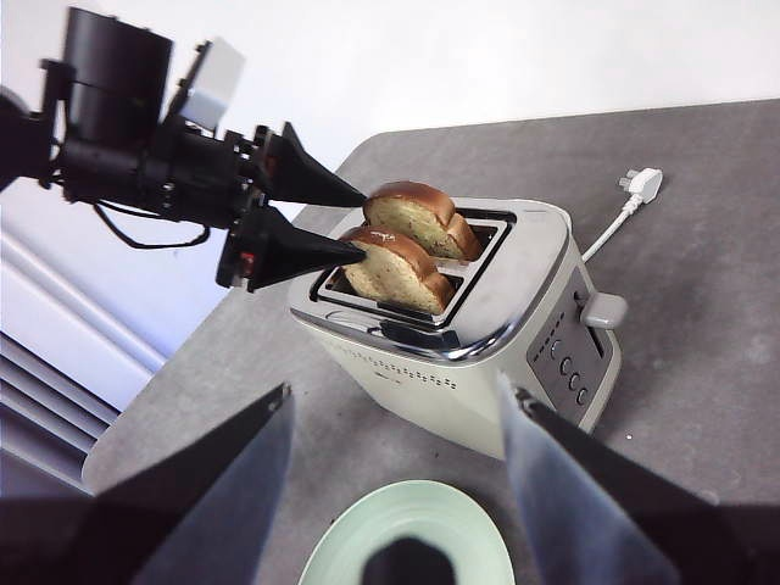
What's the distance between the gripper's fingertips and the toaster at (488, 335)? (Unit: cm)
22.7 cm
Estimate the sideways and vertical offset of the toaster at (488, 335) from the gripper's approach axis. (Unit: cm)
5.8 cm to the right / 8.3 cm down
